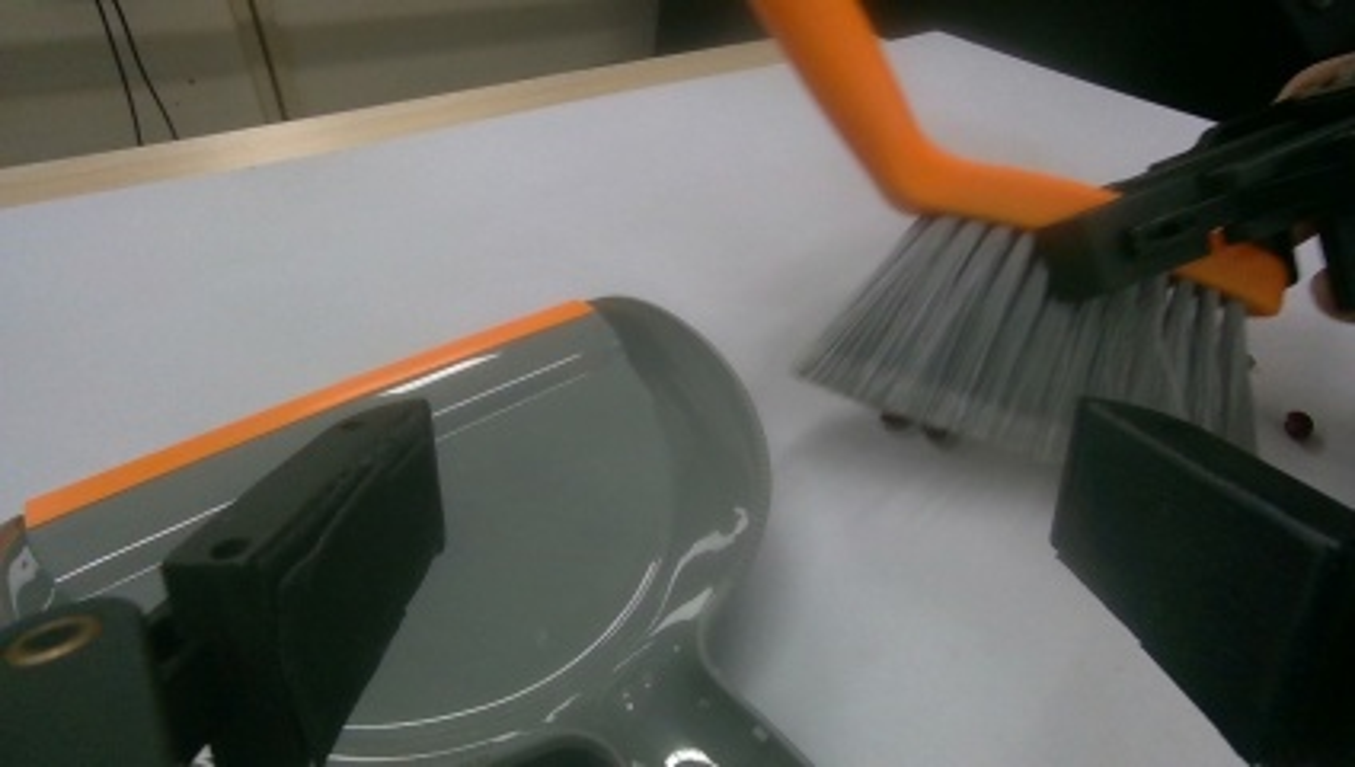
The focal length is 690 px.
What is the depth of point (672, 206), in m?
0.34
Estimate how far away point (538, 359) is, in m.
0.24
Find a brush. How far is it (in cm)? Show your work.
Location: (957, 346)
Opposite edges: (887, 414), (1032, 173)
Span in the image = sqrt((1032 - 887)^2 + (414 - 173)^2) = 281 px
Actual span ≈ 7.9 cm
Depth = focal length * actual span / span in the image = 690 * 7.9 / 281 = 19.4 cm
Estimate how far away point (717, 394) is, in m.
0.22
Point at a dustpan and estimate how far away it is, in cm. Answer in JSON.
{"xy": [544, 669], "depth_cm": 16.3}
